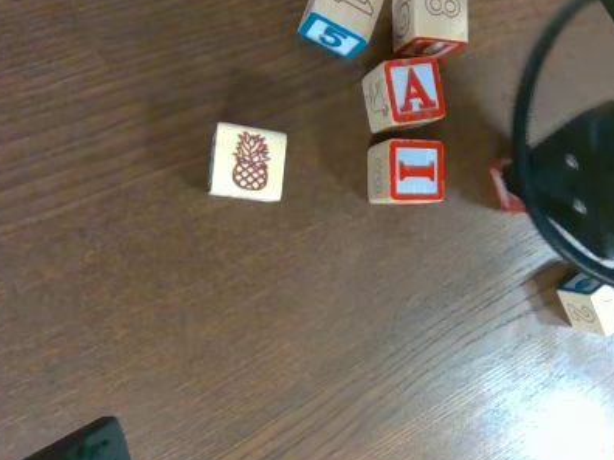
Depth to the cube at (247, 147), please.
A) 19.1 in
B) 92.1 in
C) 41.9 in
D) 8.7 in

D)

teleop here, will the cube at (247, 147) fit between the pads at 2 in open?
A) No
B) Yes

B)

